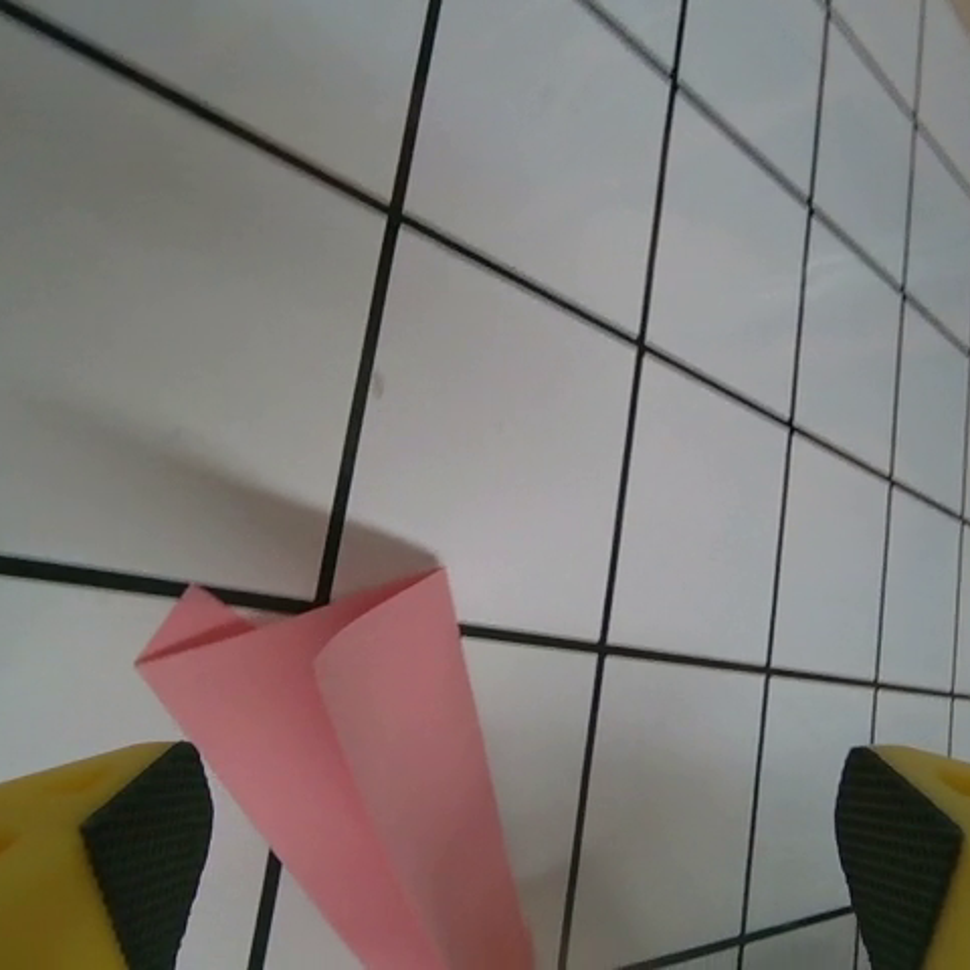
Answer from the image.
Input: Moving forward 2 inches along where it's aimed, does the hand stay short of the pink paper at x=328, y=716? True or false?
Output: true
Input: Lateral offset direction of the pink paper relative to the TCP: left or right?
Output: left
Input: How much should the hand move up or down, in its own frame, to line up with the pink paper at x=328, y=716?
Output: down: 2.2 inches
